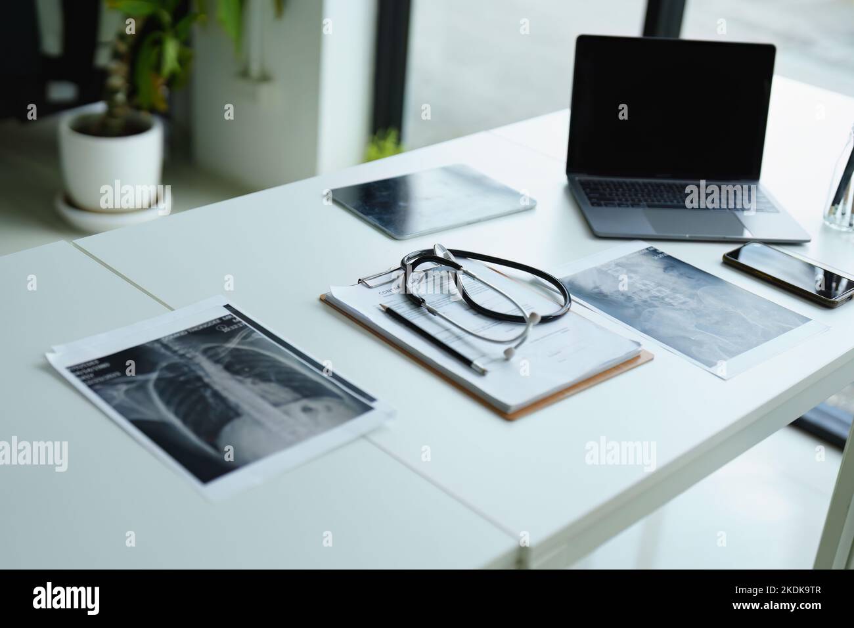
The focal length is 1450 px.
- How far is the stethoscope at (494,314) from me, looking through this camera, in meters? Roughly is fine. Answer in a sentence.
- The stethoscope at (494,314) sits 1.52m from the camera.
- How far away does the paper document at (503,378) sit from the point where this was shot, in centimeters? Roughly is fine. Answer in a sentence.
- Relative to the camera, the paper document at (503,378) sits at a depth of 143cm.
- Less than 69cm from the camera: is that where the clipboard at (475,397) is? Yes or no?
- No
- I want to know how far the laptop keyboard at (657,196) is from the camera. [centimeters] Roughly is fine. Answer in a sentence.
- The laptop keyboard at (657,196) sits 186cm from the camera.
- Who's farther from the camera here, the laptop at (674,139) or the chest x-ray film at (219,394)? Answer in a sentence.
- From the camera's viewpoint, the farther of the laptop at (674,139) and the chest x-ray film at (219,394) is the laptop.
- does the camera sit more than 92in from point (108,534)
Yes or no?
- No
